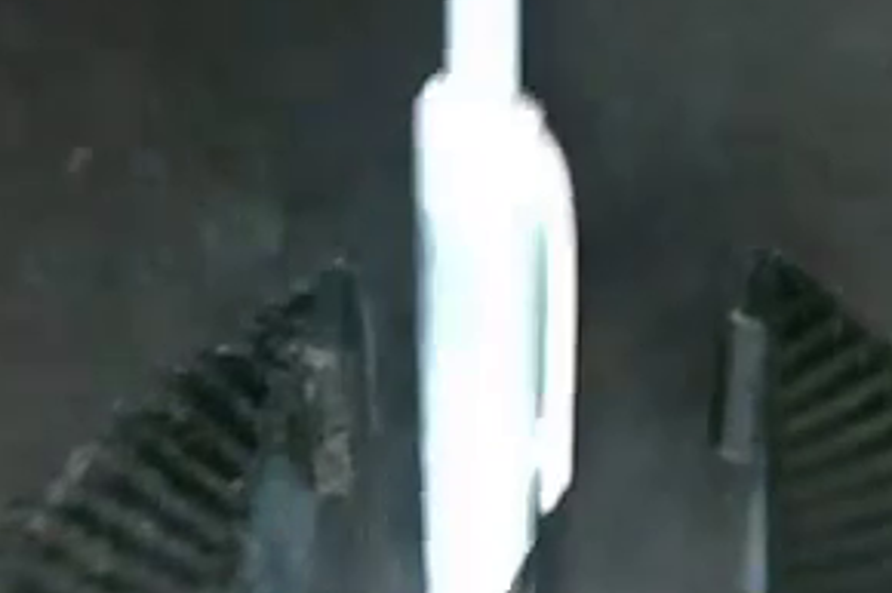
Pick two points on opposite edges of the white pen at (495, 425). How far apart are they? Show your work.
Real size ≈ 1.7 cm
Endpoints: (419, 427), (572, 424)
Apparent size = √((572 - 419)² + (427 - 424)²) = 153 px
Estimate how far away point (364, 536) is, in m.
0.16
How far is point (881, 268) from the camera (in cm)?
14.3
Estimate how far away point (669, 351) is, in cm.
15.0
